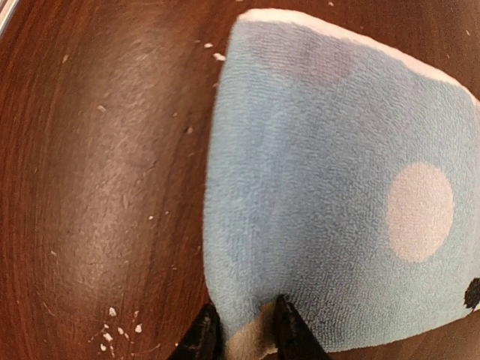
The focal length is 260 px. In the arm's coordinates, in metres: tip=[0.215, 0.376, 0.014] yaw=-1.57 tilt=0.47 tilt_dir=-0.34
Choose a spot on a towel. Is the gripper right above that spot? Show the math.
Towel: pixel (342, 196)
Where the gripper would land: (247, 314)
Error right in the image: about 0.037 m
Error up in the image: about 0.047 m
Image right, in the arm's axes = (cos(yaw), sin(yaw)) = (cos(-1.57), sin(-1.57)) = (0.001, -1.000)
Image up, in the arm's axes = (-sin(yaw), cos(yaw)) = (1.000, 0.001)
Move = error right * image right + error up * image up = 0.037 * (0.001, -1.000) + 0.047 * (1.000, 0.001) = (0.047, -0.037) m
Target = tip + move = (0.215, 0.376) + (0.047, -0.037) = (0.262, 0.339) m
Length of the move = sqrt(0.047^2 + (-0.037)^2) = 0.060 m
Lined up (within 0.02 m)? 0.060 >= 0.02, so no
